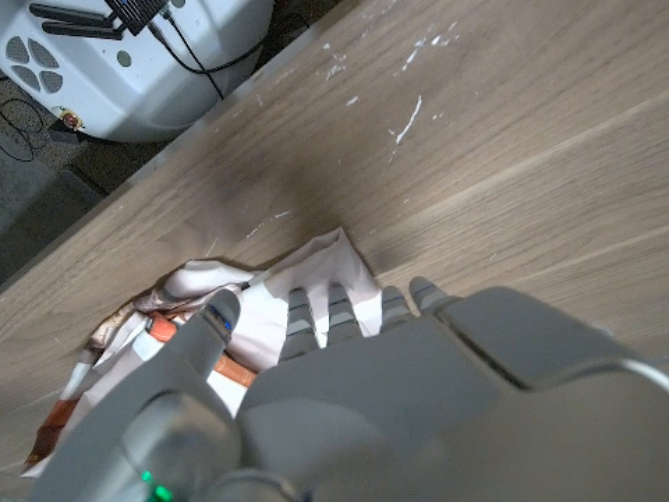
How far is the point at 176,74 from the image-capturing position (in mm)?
613

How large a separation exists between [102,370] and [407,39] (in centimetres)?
30.2

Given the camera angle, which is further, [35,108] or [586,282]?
[35,108]

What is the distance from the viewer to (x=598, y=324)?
327 millimetres

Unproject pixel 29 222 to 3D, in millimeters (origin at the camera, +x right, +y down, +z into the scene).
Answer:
(-1006, -88, 894)

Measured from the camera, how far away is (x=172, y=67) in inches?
23.77

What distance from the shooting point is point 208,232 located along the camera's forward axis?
0.19 m

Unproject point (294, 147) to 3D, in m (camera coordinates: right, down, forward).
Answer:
(-0.022, -0.049, 0.161)

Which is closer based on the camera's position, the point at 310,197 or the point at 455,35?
the point at 455,35

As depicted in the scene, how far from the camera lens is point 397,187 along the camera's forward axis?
0.19 meters

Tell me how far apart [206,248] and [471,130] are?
0.545 ft

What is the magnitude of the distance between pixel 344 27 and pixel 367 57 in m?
0.01

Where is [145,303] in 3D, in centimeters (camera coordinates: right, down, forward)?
(-14.4, 3.7, 21.7)

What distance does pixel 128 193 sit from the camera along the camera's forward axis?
16.3cm

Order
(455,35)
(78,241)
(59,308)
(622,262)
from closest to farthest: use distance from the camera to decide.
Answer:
(455,35) → (78,241) → (59,308) → (622,262)

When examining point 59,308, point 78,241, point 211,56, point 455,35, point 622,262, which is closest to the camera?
point 455,35

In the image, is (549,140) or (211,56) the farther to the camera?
(211,56)

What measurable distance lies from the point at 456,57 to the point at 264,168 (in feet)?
0.33

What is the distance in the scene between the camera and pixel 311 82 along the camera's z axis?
142 mm

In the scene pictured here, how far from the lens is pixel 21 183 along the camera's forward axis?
2.957 feet

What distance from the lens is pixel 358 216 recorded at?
199mm

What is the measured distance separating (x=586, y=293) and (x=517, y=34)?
22.4 cm

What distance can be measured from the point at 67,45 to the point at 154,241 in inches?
25.17
